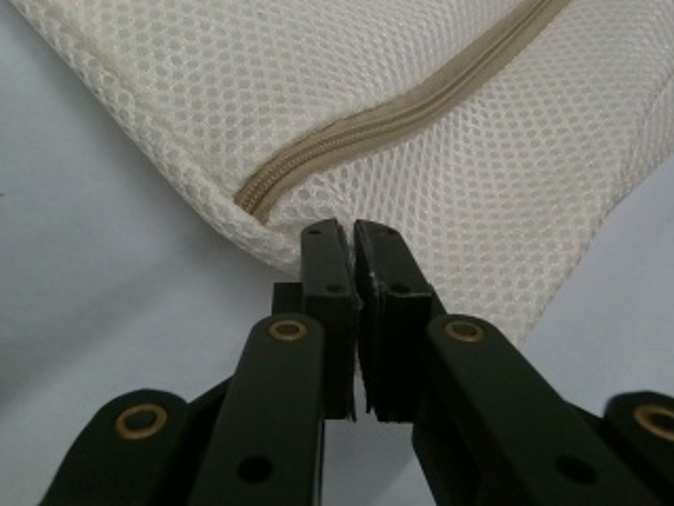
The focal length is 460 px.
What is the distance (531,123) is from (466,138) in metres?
0.03

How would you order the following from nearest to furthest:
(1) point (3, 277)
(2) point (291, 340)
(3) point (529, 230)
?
(2) point (291, 340) < (1) point (3, 277) < (3) point (529, 230)

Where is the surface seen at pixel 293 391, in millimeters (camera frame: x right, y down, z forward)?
(-6, 18, 60)

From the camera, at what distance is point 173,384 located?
0.364ft

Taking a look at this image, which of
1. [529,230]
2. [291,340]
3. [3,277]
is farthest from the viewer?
[529,230]

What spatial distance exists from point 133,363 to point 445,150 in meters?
0.11

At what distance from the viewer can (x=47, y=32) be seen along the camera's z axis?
4.45 inches

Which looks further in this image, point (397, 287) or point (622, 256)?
point (622, 256)

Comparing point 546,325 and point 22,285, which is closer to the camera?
point 22,285

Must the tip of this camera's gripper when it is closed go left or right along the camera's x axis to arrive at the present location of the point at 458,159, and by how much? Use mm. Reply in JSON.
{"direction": "right", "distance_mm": 38}

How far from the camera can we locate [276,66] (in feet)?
0.43

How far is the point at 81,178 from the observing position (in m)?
0.12

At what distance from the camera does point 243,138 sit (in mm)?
118

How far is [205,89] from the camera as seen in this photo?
119 millimetres

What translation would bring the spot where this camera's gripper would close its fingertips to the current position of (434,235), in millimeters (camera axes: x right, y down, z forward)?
(27, -7, 23)

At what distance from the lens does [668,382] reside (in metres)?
0.16

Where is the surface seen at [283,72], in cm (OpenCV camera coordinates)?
(-1.6, -5.2, 13.1)

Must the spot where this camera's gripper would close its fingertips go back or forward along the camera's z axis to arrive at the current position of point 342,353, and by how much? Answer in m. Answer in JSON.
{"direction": "back", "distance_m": 0.032}

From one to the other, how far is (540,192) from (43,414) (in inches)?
6.10

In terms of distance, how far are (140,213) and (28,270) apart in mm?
30

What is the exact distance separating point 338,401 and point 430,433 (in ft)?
0.06

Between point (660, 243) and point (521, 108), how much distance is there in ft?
0.24

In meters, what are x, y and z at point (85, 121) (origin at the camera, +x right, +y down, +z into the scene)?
(-0.070, -0.036, 0.121)

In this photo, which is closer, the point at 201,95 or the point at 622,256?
the point at 201,95

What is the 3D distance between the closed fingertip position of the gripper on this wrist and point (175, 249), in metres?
0.04

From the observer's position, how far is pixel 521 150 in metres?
0.16

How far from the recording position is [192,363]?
0.11 m
